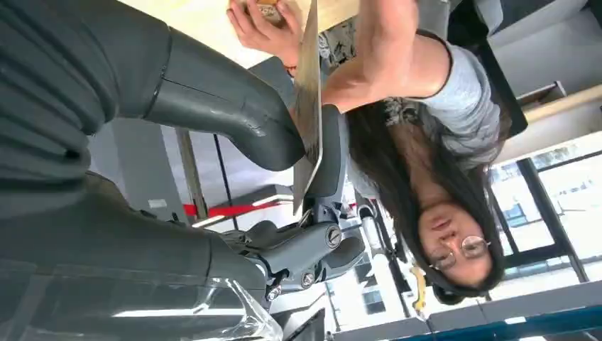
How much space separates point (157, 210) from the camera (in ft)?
3.467

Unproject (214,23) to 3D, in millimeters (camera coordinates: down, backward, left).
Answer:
(-246, -505, 145)

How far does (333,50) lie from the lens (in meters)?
0.778

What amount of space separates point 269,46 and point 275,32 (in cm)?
2.8

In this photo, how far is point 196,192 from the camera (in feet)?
4.691

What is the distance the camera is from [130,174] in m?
1.023

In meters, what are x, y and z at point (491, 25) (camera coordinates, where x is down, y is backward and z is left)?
(-0.441, -0.914, -0.572)

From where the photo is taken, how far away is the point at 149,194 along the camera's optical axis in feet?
3.451

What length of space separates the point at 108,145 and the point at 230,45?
73.5cm

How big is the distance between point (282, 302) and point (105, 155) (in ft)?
14.267

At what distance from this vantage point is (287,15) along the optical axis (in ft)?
1.654

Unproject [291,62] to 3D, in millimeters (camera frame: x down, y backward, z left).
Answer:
(-209, -580, 19)

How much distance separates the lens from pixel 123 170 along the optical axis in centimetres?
100.9

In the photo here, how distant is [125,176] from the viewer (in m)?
1.005

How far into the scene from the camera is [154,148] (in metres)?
1.143
